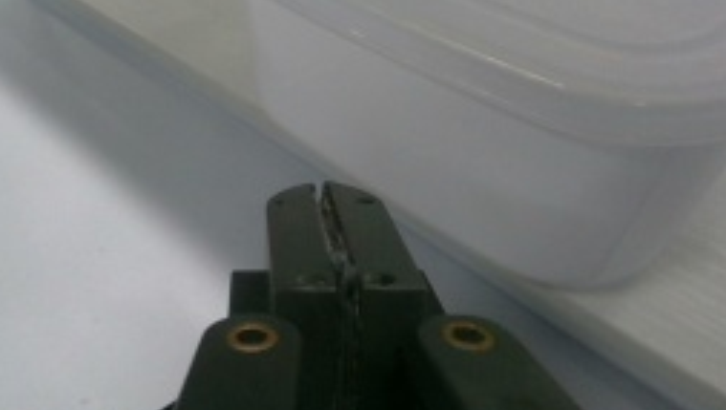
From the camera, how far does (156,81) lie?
0.727ft

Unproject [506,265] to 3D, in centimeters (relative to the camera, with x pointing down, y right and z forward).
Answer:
(1.5, 3.4, 15.8)

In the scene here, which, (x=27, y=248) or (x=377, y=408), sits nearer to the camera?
(x=377, y=408)

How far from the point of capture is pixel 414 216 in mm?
171

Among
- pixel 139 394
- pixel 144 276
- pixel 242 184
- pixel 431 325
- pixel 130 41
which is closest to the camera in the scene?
pixel 431 325

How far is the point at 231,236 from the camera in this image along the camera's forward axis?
18.1 cm

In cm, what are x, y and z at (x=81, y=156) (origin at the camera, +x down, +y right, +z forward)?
(-1.7, -9.5, 20.0)

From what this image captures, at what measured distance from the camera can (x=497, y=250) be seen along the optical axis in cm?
15.8

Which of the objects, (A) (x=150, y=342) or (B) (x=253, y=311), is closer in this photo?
(B) (x=253, y=311)

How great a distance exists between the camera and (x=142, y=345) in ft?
0.52

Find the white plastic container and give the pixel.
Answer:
(546, 41)

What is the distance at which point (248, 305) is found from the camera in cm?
8.5

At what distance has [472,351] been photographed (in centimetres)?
7.4

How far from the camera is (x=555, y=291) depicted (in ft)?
0.51

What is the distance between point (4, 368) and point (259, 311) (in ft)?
0.36

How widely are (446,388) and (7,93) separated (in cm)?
21.7

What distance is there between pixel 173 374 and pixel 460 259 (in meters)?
0.08

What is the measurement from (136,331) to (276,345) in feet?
0.35
